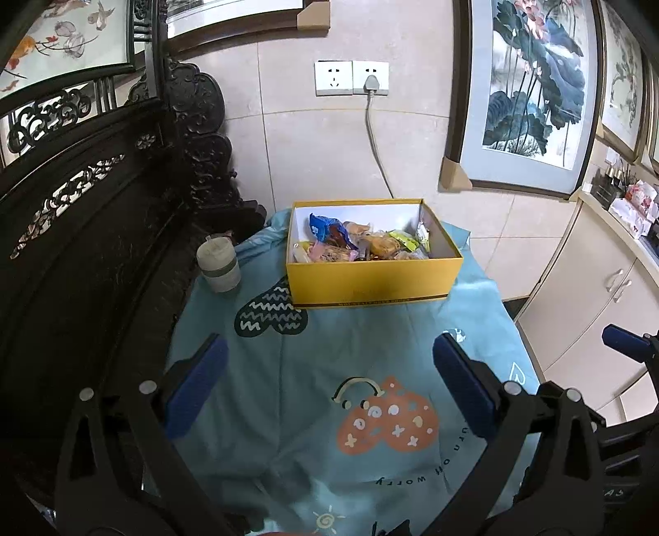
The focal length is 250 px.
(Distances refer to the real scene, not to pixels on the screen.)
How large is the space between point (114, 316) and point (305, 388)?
0.330 m

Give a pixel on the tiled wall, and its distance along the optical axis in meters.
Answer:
[330,153], 0.595 meters

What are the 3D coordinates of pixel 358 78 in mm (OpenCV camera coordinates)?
(70, -419, 463)

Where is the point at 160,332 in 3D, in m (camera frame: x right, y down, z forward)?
(-0.299, 0.123, 0.367)

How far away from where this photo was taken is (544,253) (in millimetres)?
864

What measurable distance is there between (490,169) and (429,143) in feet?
0.681

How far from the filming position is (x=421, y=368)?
38.4 centimetres

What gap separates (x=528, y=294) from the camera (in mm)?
1069

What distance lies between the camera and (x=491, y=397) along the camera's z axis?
61mm

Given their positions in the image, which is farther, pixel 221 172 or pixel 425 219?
pixel 425 219

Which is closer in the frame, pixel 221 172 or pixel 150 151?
pixel 150 151

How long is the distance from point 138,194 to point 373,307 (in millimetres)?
509

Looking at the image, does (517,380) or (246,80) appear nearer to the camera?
(517,380)

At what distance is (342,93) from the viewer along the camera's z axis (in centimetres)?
48.9

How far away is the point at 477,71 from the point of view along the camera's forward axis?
399mm

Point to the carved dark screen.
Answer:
(95,231)

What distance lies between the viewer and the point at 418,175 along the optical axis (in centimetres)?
64.1

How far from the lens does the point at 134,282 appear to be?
34.7 centimetres

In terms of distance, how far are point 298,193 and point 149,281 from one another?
43.8 centimetres
